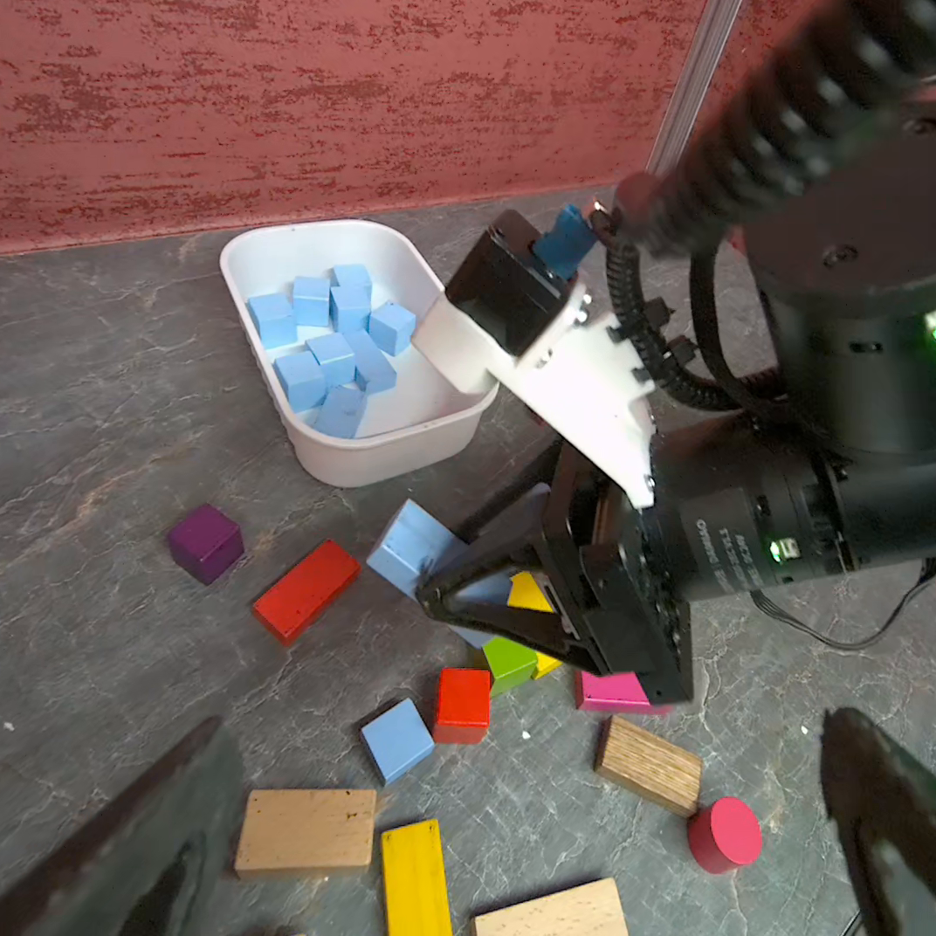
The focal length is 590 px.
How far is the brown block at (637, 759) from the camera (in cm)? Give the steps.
Real span: about 6.3 cm
Endpoints: (601, 741), (700, 792)
Span in pixels = sqrt((700 - 601)^2 + (792 - 741)^2) = 111 px
Depth = focal length * real span / span in pixels = 590 * 6.3 / 111 = 33.5 cm
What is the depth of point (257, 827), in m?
0.272
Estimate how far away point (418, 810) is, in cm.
31.8
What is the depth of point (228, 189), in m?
0.600
